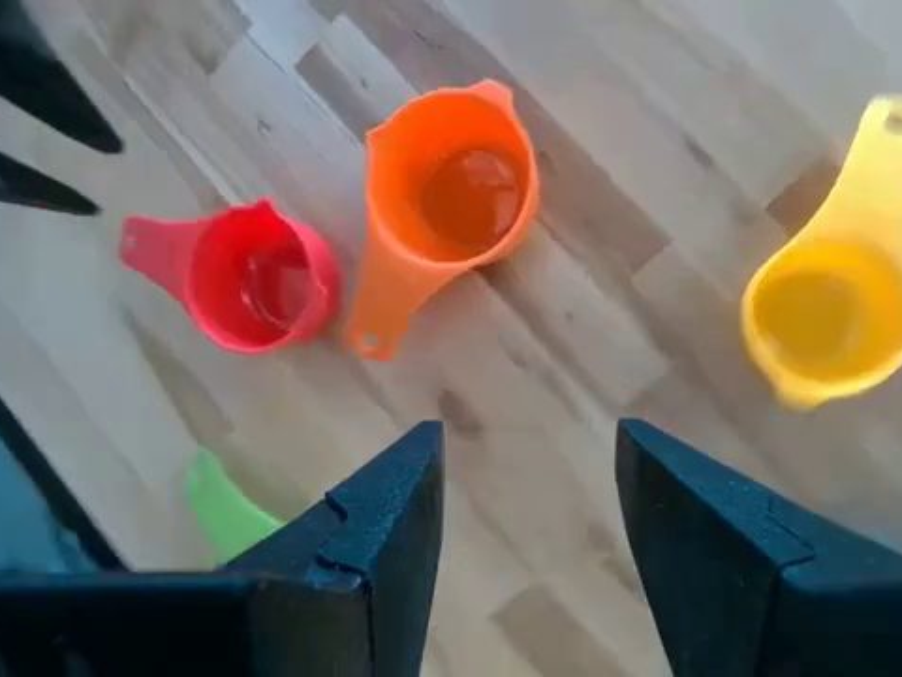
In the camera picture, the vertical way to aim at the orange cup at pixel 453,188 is up.
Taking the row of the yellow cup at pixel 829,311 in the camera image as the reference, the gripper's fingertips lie below it.
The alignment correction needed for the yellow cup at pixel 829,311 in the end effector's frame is 0.165 metres right and 0.037 metres down.
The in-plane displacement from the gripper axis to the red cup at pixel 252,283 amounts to 0.152 metres left and 0.043 metres down.
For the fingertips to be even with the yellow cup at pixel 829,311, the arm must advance 0.194 metres.
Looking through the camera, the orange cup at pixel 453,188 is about 0.344 metres away.
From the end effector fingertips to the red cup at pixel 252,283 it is 0.311 metres.
